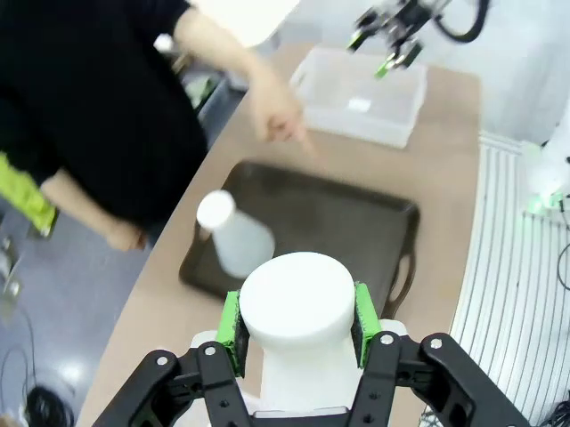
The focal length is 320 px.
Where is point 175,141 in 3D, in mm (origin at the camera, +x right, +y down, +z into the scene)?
(-251, -176, 704)

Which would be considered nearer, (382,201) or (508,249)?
(382,201)

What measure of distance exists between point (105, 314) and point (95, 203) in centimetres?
112.9

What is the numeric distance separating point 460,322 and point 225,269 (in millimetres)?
499

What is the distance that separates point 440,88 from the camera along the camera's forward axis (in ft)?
2.309

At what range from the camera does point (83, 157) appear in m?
0.549

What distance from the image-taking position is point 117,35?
47.0 cm

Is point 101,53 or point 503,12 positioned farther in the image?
point 503,12

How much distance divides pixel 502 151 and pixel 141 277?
3.192 ft

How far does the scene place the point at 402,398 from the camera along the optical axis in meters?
0.439

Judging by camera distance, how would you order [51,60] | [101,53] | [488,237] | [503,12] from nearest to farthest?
[51,60]
[101,53]
[488,237]
[503,12]

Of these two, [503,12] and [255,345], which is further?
[503,12]

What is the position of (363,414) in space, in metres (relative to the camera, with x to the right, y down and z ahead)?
(0.021, 0.053, 0.074)

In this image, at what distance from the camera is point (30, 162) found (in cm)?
48.4

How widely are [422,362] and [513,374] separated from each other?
2.238 feet

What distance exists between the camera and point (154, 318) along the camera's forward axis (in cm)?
57.4

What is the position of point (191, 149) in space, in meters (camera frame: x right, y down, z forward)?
(-0.230, -0.171, 0.765)

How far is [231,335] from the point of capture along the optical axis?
11.9 cm

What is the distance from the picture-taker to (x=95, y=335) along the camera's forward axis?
4.718 ft

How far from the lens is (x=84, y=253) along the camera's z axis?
1.677m

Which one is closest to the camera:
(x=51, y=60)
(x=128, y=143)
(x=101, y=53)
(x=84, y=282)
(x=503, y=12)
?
(x=51, y=60)

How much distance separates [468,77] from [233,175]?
66.1cm

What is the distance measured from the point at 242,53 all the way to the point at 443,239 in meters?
0.491
